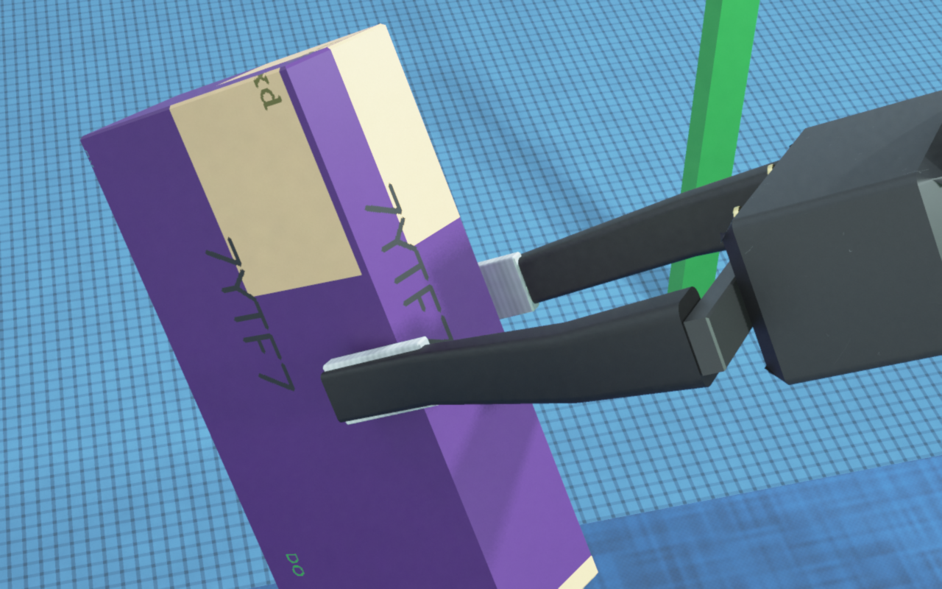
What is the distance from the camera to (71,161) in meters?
2.150

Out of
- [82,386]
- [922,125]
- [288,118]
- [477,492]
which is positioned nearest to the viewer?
[922,125]

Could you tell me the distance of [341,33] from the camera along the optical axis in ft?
7.807

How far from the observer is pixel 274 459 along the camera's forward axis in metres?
0.445

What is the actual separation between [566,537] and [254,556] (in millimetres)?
1277

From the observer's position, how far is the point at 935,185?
1.040ft

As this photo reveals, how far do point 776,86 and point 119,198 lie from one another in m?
1.952

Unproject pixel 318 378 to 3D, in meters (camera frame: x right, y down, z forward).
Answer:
(-0.042, 0.023, 0.419)

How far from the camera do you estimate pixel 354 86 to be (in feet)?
1.296

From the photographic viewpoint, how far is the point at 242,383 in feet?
1.441

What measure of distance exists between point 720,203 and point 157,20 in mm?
2095

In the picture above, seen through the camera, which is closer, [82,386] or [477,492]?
[477,492]

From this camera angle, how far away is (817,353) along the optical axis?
338 mm

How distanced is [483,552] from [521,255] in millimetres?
89

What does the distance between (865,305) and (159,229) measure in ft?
0.662

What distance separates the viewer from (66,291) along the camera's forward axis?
1.961 m

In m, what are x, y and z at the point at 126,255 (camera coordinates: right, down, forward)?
(-0.450, -0.051, 2.011)

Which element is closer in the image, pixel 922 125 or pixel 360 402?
pixel 922 125

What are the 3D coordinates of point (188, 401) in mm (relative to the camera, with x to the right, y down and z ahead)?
(-336, 127, 1828)

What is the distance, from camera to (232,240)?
16.38 inches

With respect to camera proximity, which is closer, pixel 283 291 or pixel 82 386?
pixel 283 291

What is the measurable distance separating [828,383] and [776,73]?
0.633 metres

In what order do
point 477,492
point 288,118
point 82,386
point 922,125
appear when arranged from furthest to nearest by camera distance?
1. point 82,386
2. point 477,492
3. point 288,118
4. point 922,125
